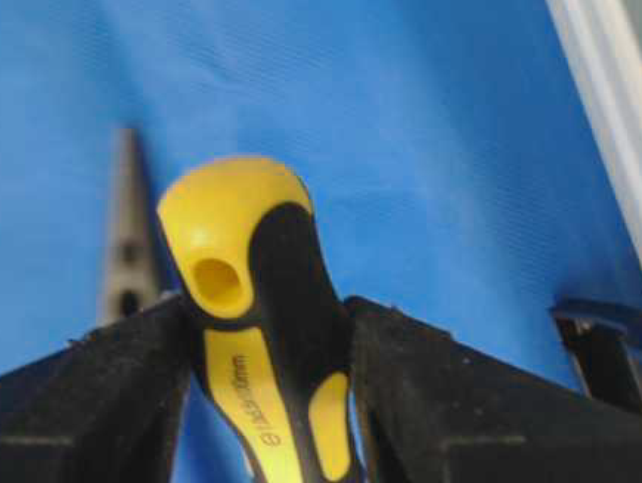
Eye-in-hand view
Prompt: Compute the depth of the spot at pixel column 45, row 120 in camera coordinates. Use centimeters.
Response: 26.2 centimeters.

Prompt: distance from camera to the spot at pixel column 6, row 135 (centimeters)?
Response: 26.4 centimeters.

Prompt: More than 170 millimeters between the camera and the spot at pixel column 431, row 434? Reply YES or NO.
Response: NO.

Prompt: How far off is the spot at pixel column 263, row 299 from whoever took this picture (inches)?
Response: 5.0 inches.

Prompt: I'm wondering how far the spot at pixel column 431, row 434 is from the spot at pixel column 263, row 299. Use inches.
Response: 1.4 inches.

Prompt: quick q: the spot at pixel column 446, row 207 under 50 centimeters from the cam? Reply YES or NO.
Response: YES.

